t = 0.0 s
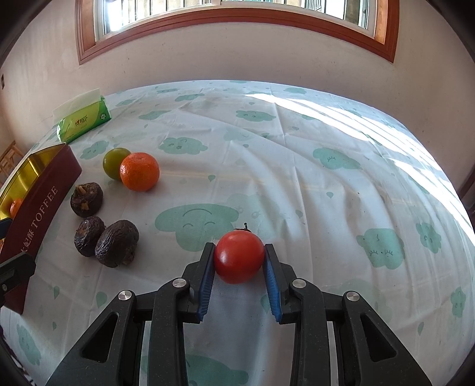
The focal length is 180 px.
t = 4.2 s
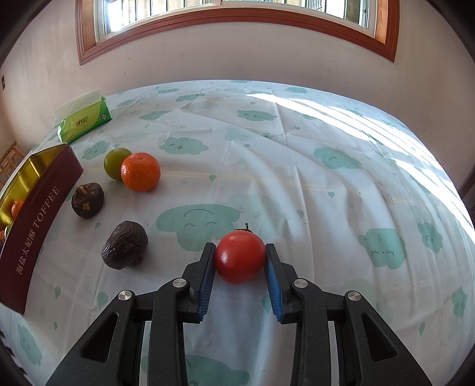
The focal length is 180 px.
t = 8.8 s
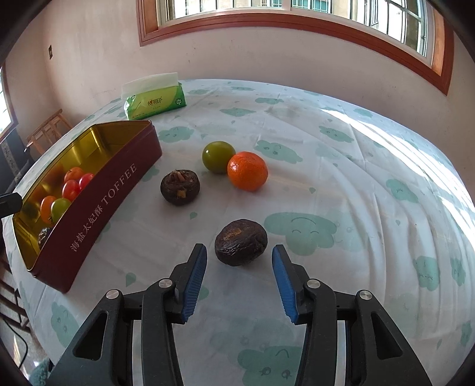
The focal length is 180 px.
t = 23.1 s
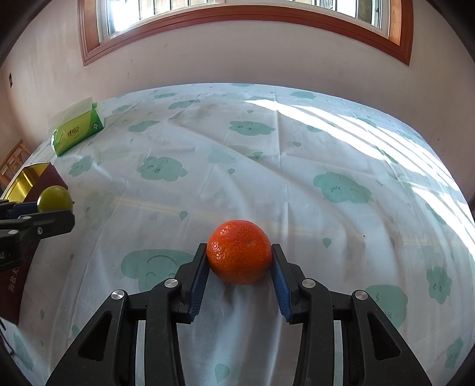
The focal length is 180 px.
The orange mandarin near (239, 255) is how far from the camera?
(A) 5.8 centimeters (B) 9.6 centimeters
(B)
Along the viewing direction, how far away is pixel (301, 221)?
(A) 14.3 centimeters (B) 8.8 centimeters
(A)
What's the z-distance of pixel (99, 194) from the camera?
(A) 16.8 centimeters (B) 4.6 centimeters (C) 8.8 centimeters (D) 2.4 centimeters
(A)
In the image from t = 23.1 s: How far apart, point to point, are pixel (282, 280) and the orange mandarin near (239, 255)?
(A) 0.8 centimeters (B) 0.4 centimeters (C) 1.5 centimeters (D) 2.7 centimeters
(D)
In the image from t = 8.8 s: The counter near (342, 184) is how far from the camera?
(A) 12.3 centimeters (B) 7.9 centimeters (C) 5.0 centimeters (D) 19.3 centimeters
(D)
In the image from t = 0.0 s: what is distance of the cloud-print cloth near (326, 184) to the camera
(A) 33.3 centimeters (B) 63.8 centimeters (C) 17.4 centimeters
(C)
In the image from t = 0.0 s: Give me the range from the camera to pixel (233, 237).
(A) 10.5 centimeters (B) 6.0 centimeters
(A)
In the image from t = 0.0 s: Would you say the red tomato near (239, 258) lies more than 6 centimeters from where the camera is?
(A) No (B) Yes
(B)
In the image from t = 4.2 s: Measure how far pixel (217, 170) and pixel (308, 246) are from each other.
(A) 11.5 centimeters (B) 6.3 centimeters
(A)
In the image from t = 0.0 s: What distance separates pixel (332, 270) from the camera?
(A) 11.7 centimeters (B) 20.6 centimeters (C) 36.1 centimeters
(A)
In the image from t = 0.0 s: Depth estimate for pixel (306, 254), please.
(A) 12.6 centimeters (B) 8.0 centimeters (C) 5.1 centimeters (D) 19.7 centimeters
(A)
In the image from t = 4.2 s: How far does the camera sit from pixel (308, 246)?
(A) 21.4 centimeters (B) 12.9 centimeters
(B)
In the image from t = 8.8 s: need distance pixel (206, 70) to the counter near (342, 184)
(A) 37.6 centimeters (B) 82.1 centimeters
(B)
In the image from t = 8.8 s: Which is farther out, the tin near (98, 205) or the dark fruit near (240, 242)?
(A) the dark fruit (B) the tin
(B)
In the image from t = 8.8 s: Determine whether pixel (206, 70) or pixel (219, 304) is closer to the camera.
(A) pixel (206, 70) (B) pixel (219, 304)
(B)
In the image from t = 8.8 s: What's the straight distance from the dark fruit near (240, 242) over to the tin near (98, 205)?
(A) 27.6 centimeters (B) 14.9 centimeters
(B)
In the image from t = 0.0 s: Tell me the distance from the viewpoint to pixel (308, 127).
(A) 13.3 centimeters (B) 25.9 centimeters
(B)
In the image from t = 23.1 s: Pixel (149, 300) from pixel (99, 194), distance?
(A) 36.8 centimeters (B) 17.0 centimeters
(B)
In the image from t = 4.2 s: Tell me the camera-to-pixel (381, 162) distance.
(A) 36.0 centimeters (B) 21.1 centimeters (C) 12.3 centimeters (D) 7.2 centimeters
(B)
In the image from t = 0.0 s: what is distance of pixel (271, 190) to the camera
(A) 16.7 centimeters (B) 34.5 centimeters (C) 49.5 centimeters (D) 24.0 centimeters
(A)
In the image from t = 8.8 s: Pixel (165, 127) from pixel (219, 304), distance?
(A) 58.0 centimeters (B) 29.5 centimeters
(B)
